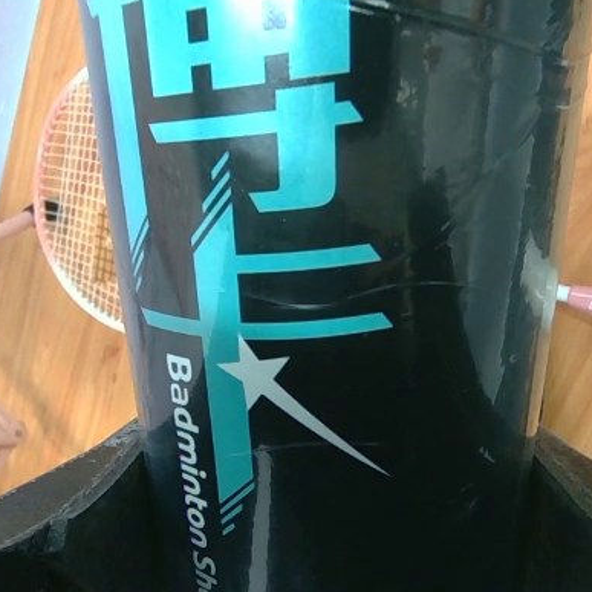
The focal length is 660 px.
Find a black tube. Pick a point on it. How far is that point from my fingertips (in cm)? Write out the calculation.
Where the fingertips would meet: at (340, 408), depth: about 14.9 cm
Black tube: at (337, 113), depth: about 6.5 cm
Ahead = object depth - fingertip depth = 6.5 - 14.9 = -8.4 cm
Right of the fingertips: about 0.0 cm
Down from the fingertips: about -3.9 cm
Straight-line distance = sqrt(ahead^2 + right^2 + down^2) = sqrt((-8.4)^2 + 0.0^2 + (-3.9)^2) = 9.3 cm
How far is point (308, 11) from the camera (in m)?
0.06
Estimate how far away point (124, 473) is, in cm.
9.7
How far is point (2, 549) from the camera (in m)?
0.07
